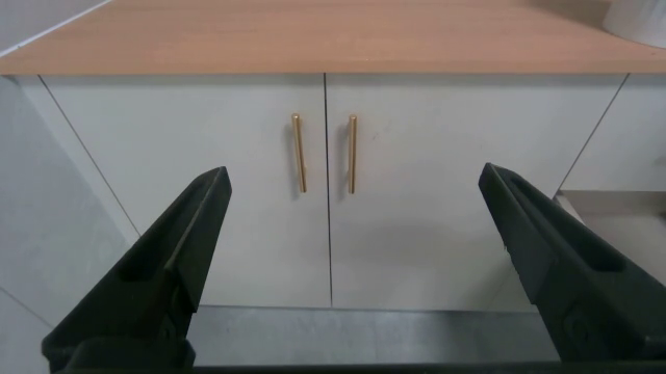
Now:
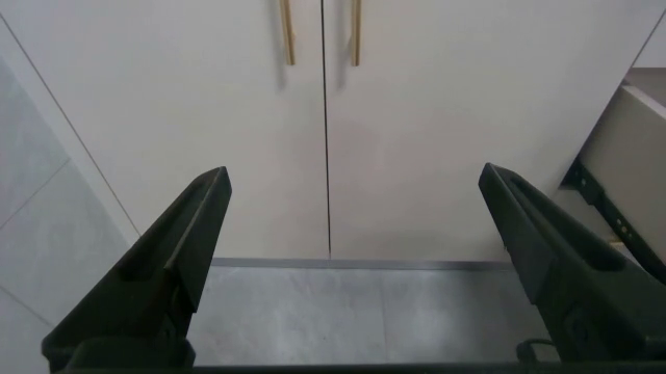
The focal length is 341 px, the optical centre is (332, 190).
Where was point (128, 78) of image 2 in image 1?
[174, 187]
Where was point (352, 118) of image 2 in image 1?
[349, 217]
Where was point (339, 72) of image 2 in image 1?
[340, 189]
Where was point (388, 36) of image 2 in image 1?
[377, 169]
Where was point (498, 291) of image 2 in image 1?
[473, 333]
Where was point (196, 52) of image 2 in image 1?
hidden
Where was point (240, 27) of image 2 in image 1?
[264, 160]
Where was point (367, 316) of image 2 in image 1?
[362, 355]
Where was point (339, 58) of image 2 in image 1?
[340, 181]
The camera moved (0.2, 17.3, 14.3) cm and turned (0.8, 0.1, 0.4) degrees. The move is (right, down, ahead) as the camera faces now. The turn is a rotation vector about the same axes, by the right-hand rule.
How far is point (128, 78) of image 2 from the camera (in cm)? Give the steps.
Same point in image 1: (174, 187)
Lens distortion: small
With the camera's turn undone = (174, 187) rotated by (-0.8, -0.1, -0.4) degrees = (173, 193)
Disparity in y = 193 - 78 = 115 px
Pixels from centre = 193 - 190 = 3 px
Depth = (focal length * move down - pixels from centre * move ahead) / disparity = (341 * 17.3 - 3 * 14.3) / 115 = (5899.3 - 42.9) / 115 = 5856.4 / 115 = 50.9 cm
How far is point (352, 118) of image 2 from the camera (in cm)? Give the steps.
Same point in image 1: (349, 217)
Lens distortion: small
With the camera's turn undone = (349, 217) rotated by (-0.8, -0.1, -0.4) degrees = (349, 222)
Disparity in y = 222 - 118 = 104 px
Pixels from centre = 222 - 190 = 32 px
Depth = (focal length * move down - pixels from centre * move ahead) / disparity = (341 * 17.3 - 32 * 14.3) / 104 = (5899.3 - 457.6) / 104 = 5441.7 / 104 = 52.3 cm
